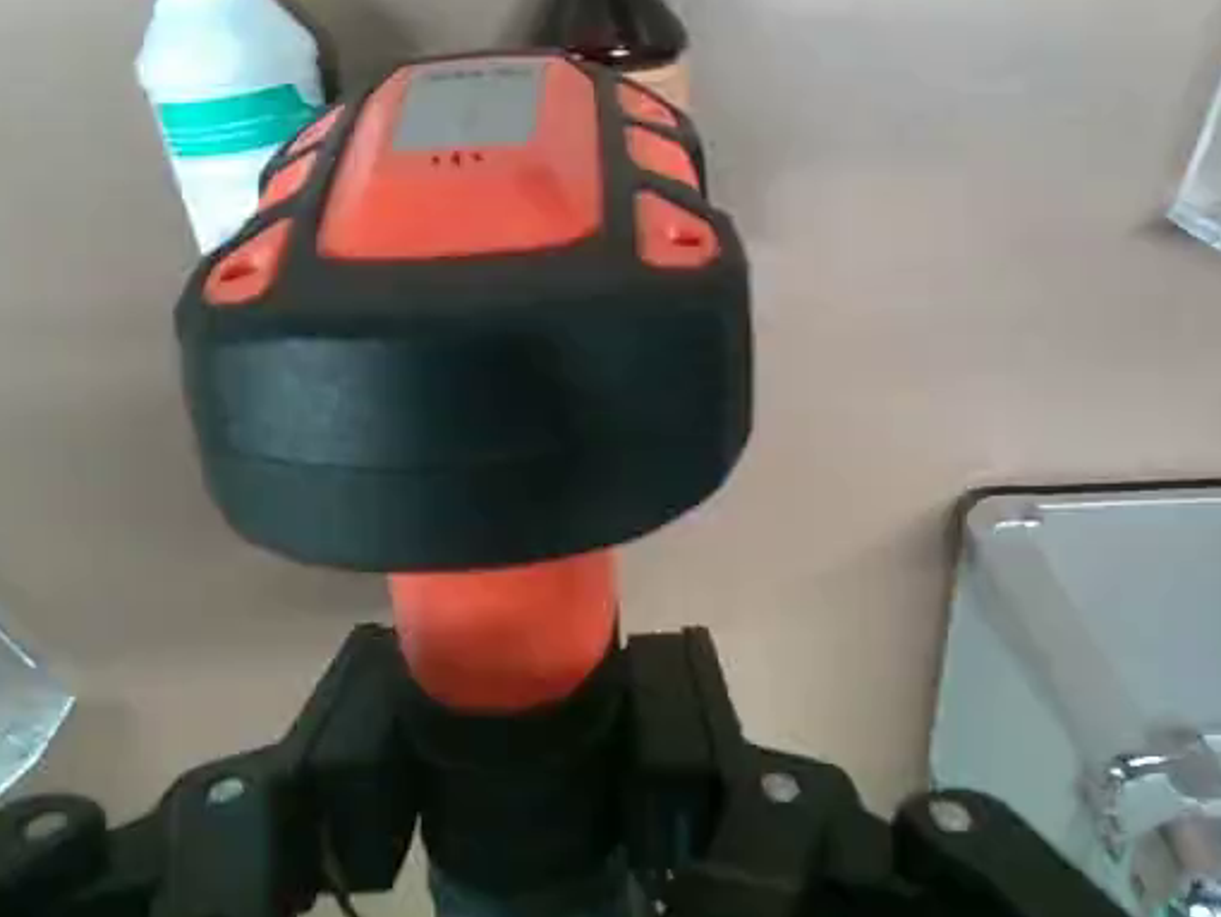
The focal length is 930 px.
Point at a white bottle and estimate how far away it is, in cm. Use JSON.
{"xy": [231, 77], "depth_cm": 22.9}
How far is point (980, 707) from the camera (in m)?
0.325
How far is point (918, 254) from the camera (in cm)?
29.1
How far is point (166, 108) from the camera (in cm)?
23.5
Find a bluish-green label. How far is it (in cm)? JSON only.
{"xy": [262, 118], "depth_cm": 23.5}
